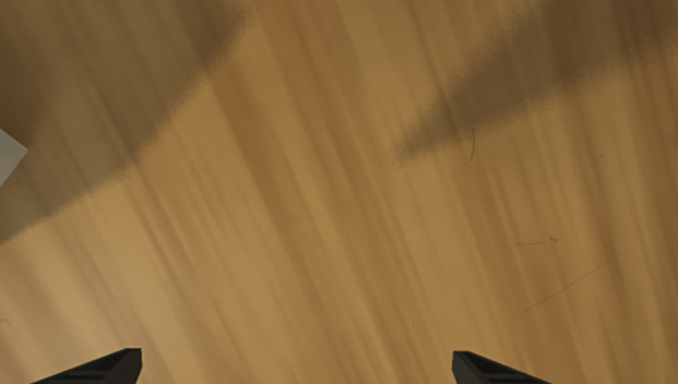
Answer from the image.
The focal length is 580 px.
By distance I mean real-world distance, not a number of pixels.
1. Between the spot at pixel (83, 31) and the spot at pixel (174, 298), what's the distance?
0.073 m.
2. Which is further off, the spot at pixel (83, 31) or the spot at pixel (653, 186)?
The spot at pixel (653, 186).
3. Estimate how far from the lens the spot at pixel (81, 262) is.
0.151 m.
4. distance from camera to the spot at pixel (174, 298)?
0.157 m.
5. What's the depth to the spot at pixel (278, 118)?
0.151 m.
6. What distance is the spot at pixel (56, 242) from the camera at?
0.149 m.
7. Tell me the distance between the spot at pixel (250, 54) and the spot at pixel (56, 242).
0.071 m.
